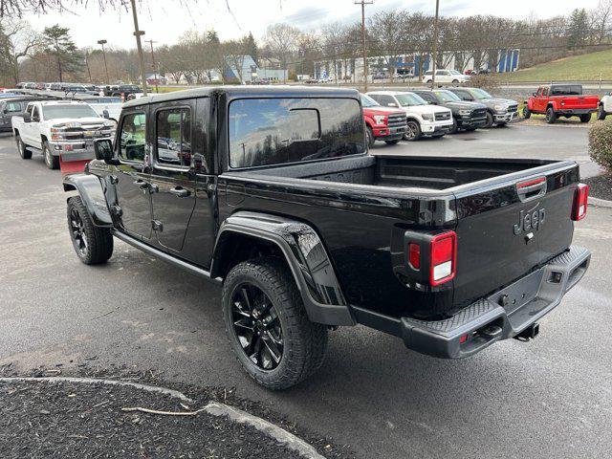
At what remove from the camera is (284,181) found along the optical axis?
281cm

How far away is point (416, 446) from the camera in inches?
101

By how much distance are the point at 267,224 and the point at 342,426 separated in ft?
4.10

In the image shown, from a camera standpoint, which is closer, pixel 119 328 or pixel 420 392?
pixel 420 392

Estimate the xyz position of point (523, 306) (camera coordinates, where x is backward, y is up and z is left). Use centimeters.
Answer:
(-282, -46, -130)

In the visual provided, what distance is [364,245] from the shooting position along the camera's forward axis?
2.40 m

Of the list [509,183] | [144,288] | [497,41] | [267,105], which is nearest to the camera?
[509,183]

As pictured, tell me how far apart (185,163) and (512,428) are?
9.13 feet

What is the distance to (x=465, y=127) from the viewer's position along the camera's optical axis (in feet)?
62.6

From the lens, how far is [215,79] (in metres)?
77.8

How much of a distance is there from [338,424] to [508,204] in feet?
5.11

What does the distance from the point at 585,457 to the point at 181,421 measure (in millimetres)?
2141

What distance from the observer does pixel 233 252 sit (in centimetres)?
329

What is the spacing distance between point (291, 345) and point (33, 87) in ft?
206

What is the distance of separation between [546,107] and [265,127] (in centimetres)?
2217

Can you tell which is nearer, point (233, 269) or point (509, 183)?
point (509, 183)

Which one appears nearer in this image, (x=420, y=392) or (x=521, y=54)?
(x=420, y=392)

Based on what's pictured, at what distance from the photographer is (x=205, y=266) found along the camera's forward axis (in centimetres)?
362

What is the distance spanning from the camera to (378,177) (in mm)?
4320

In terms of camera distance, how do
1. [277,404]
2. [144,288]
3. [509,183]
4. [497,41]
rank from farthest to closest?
1. [497,41]
2. [144,288]
3. [277,404]
4. [509,183]

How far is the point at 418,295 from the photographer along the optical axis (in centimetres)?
229

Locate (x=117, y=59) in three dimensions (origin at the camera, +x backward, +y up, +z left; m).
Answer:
(-75.38, 27.03, 30.07)

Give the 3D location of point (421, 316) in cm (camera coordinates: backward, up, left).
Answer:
(-234, -43, -57)
